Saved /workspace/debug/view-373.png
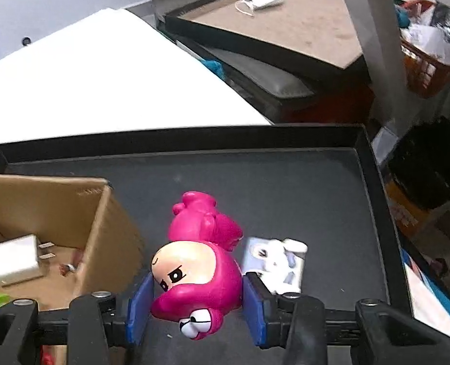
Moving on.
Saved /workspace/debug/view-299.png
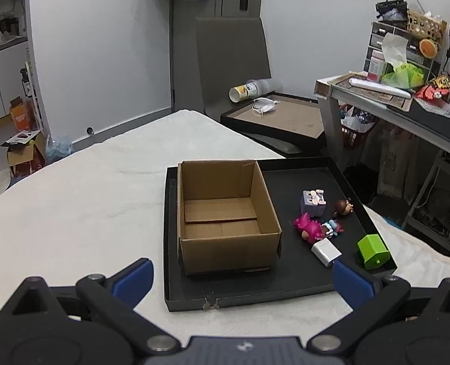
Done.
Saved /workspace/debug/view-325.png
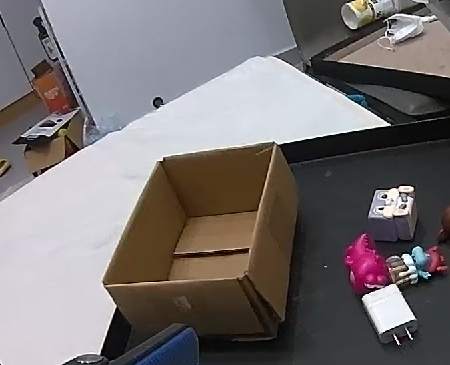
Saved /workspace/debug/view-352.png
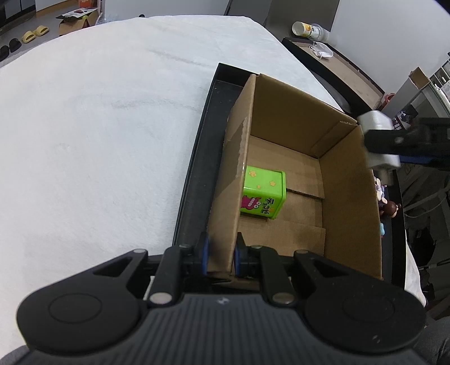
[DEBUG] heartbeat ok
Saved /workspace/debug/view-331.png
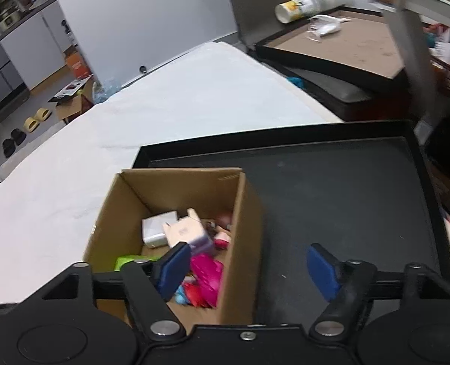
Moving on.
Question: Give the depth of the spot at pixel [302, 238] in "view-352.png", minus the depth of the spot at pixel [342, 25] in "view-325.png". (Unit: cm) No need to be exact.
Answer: -84 centimetres

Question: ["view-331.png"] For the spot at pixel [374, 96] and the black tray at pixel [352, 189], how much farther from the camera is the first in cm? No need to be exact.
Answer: 13 centimetres

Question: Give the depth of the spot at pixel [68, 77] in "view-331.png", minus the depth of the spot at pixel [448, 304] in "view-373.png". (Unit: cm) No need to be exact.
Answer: 179 centimetres

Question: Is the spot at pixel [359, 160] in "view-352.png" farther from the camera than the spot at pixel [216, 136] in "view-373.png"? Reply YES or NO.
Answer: NO

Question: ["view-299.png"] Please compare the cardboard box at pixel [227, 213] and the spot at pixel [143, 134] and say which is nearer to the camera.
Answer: The cardboard box at pixel [227, 213]

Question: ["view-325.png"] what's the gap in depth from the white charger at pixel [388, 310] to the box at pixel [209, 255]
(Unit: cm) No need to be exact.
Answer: 16 centimetres

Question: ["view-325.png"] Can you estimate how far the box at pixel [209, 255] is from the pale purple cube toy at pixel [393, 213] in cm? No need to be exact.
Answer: 22 centimetres

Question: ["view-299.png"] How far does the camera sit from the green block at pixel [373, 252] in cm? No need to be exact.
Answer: 43 centimetres

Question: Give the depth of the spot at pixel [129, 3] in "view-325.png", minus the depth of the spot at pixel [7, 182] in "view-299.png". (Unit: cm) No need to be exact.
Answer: 40 centimetres

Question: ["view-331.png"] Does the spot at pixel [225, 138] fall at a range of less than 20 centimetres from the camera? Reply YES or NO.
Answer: NO

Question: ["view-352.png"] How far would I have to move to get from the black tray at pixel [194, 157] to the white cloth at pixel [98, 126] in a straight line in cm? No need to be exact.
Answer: 14 centimetres

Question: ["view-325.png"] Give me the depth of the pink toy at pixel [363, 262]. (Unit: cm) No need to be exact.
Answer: 44 centimetres

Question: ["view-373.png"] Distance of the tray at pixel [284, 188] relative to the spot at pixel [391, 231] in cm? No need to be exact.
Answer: 11 centimetres

